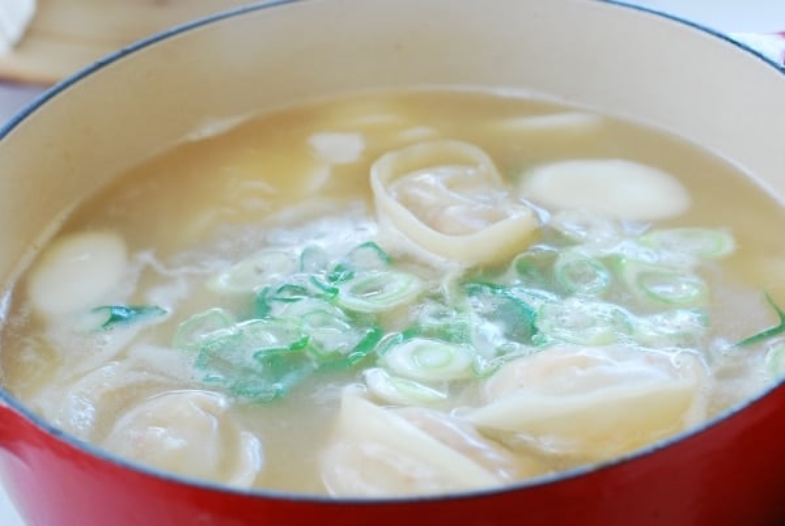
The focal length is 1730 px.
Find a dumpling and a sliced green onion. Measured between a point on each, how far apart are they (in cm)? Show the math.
Dumpling: at (595, 398), depth: about 46.0 cm
Sliced green onion: at (255, 359), depth: about 51.3 cm
Offset in the image plane: about 9.5 cm
Depth offset = 51.3 - 46.0 = 5.3 cm
Distance = sqrt(offset in the image plane^2 + depth offset^2) = sqrt(9.5^2 + 5.3^2) = 10.9 cm
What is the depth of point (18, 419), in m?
0.418
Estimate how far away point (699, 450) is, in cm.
40.4
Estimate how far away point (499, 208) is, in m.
0.573
